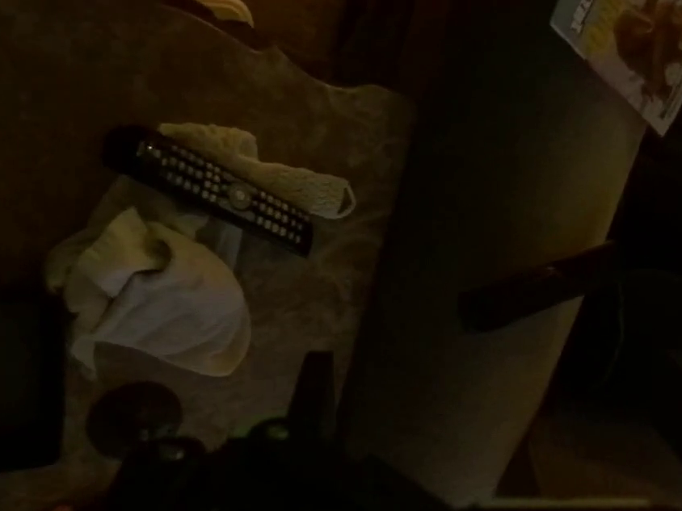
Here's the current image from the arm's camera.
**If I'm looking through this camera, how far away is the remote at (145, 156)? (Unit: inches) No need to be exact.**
19 inches

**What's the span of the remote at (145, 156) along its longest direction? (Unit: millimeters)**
215 millimeters

